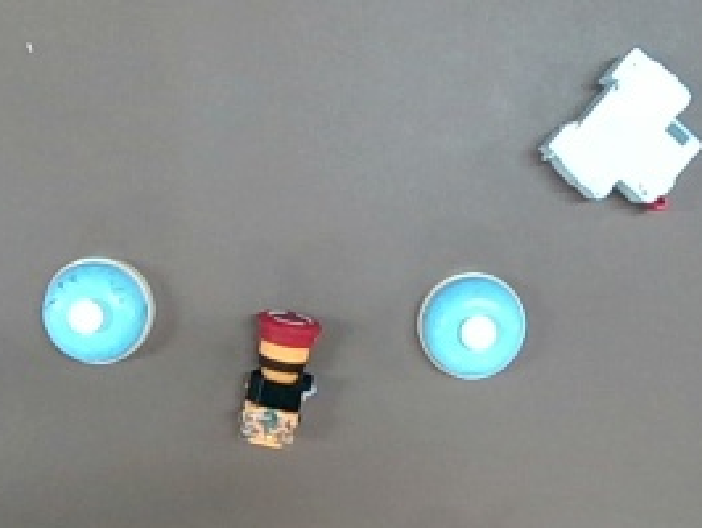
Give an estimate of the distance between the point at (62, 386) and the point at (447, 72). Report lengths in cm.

29.9 cm

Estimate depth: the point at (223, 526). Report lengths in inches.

24.8 in

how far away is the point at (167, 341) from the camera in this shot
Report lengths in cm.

62.1 cm

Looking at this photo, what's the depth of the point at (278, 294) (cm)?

61.8 cm

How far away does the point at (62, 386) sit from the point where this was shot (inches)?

24.6 in

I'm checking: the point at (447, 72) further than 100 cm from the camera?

no

